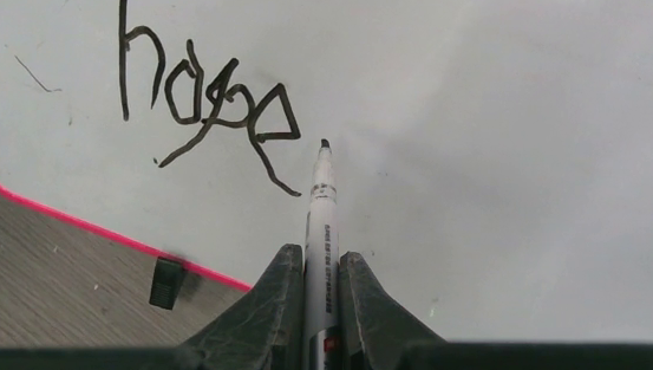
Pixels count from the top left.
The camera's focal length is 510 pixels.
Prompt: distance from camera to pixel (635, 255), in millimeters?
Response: 203 mm

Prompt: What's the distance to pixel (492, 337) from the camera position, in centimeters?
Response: 24.6 cm

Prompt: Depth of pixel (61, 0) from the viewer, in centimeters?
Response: 20.9 cm

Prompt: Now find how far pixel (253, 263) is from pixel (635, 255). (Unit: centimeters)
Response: 17.4 cm

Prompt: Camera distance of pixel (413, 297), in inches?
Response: 9.7 in

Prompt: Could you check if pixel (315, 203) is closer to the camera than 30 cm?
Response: yes

